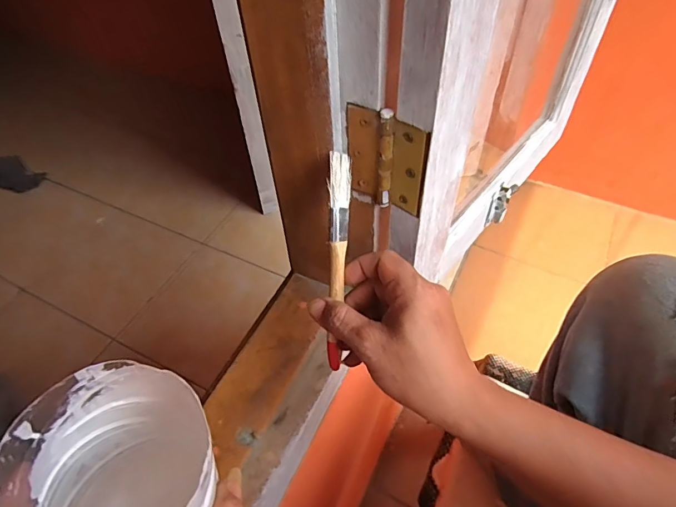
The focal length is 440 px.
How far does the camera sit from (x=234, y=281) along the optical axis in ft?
4.546

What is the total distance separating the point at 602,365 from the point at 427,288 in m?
0.175

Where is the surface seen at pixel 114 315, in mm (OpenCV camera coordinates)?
(-664, 184, 1321)

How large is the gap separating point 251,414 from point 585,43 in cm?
52.7

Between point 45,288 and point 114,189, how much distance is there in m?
0.475

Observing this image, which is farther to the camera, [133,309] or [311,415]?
[133,309]

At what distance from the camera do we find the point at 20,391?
3.875 ft

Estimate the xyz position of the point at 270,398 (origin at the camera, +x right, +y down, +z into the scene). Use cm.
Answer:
(-6.2, 13.4, 41.1)

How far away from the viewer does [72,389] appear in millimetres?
211

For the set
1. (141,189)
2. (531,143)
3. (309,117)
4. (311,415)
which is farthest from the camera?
(141,189)

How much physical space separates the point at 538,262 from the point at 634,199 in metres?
0.540

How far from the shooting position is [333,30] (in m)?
0.272

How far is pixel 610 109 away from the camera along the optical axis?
1518mm

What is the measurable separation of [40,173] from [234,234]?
0.999 m

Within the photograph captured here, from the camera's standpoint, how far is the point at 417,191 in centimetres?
32.5

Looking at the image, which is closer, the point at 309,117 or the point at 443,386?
the point at 443,386

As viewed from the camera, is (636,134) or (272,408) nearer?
(272,408)

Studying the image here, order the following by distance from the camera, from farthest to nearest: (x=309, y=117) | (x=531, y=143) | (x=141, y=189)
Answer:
(x=141, y=189), (x=531, y=143), (x=309, y=117)

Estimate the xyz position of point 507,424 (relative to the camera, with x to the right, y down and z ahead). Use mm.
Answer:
(102, 103, 267)

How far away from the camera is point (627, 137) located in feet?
5.019

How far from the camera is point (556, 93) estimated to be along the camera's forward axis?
540 millimetres

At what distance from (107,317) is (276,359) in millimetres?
1095

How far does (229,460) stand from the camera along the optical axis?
1.243ft
